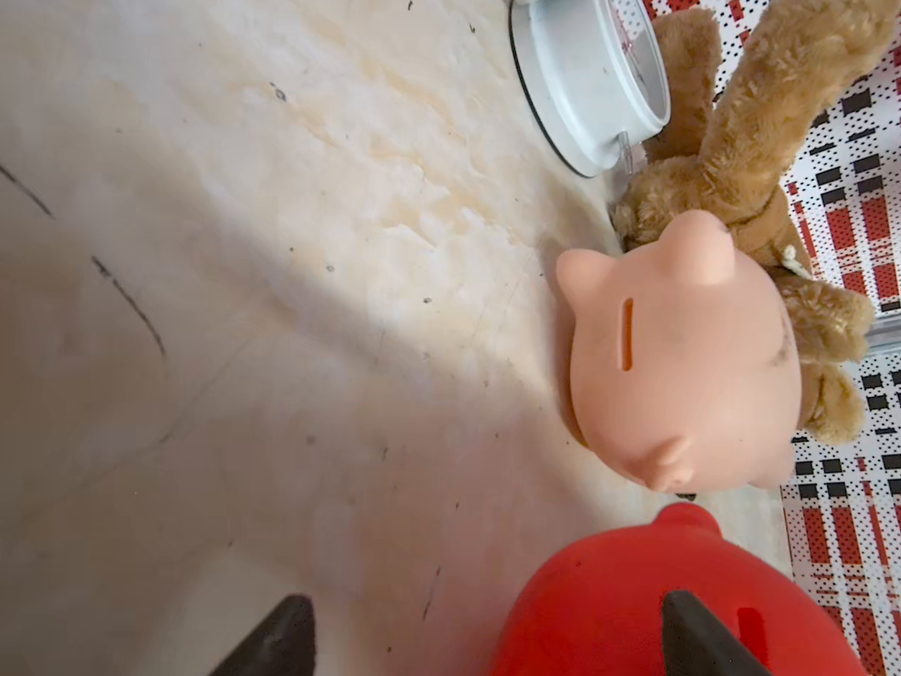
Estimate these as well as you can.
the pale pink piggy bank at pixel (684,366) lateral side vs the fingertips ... right
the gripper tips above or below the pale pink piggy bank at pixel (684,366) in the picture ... below
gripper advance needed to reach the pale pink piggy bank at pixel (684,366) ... 0.103 m
